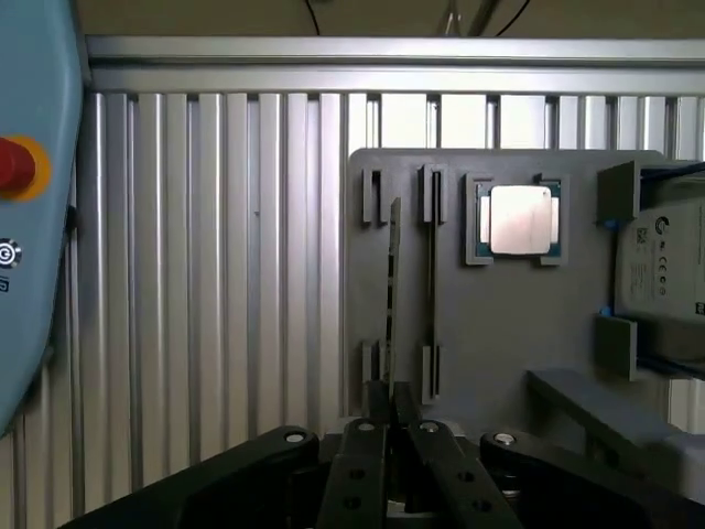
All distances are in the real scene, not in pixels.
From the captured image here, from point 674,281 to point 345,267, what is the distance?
185mm

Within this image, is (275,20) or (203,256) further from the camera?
(275,20)

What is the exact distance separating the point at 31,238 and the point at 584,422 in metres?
0.314

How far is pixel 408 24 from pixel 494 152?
3.314ft

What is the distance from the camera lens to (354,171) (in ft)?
0.920

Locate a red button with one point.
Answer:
(13, 165)

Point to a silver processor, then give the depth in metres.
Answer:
[518,218], 0.266 metres

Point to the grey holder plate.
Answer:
[496, 332]

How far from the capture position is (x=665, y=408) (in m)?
0.292

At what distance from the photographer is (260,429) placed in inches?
11.45

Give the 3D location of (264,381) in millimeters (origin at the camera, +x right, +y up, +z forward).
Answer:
(-58, -75, 290)

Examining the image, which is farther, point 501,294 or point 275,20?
point 275,20

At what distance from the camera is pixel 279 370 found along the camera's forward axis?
0.952 ft

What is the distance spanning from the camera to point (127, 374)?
29.0cm

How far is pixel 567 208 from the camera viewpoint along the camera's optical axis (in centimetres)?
26.9

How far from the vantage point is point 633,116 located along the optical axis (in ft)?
0.941

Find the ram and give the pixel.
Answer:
[391, 287]

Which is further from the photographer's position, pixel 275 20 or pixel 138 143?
pixel 275 20

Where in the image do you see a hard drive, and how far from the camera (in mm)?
(661,266), 235 mm

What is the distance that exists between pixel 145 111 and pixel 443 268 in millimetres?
222

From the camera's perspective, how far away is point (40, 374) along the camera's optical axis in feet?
0.946

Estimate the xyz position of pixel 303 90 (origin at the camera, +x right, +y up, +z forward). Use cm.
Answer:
(-3.2, 11.9, 28.7)
